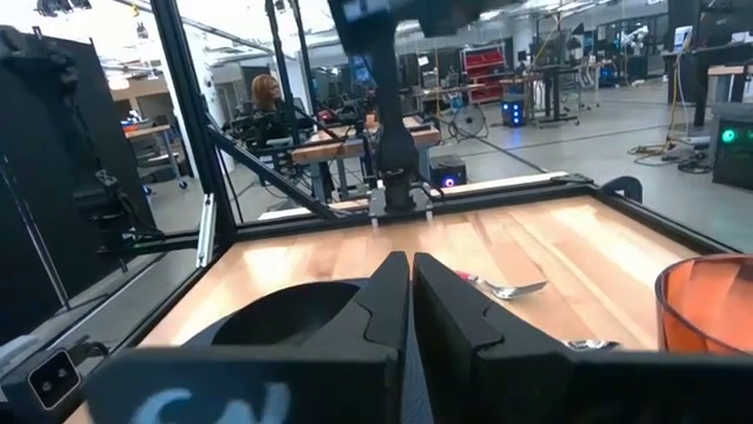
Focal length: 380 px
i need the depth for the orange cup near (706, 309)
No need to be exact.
It's 171 mm away.
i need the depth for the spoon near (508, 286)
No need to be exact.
It's 440 mm away.
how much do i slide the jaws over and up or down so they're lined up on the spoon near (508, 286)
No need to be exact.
The move is 143 mm right and 185 mm down.
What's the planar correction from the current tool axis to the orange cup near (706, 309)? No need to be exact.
Aligning the claw with the orange cup near (706, 309) in the end effector's frame takes 140 mm right and 48 mm down.
